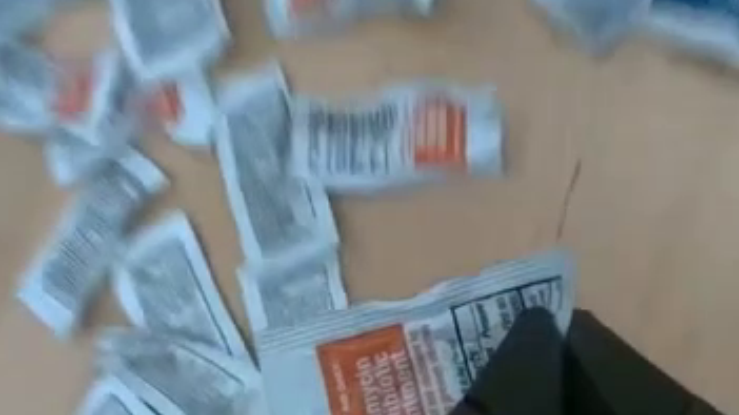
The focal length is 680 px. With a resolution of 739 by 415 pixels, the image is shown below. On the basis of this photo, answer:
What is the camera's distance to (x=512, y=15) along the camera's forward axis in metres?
0.20

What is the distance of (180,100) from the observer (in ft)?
0.73

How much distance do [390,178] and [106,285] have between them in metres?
0.10

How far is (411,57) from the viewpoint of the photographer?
0.20 meters

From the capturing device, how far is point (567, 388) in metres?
0.08

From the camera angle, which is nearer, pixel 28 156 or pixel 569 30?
pixel 569 30

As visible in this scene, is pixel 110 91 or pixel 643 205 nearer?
pixel 643 205

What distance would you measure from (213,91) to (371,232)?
67 millimetres

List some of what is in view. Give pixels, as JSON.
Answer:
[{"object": "red-printed packet", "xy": [403, 380]}]

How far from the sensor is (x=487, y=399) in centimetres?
7.1

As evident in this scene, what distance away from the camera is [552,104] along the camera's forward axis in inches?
7.49

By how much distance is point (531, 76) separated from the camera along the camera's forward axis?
193mm

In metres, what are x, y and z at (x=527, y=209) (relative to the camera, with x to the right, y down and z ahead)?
(0.045, 0.001, 0.189)

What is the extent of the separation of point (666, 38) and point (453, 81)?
61mm

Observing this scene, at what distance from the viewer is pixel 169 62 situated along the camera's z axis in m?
0.23

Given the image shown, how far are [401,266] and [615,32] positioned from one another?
0.295 feet

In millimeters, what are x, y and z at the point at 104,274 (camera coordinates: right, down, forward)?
(-82, 21, 229)
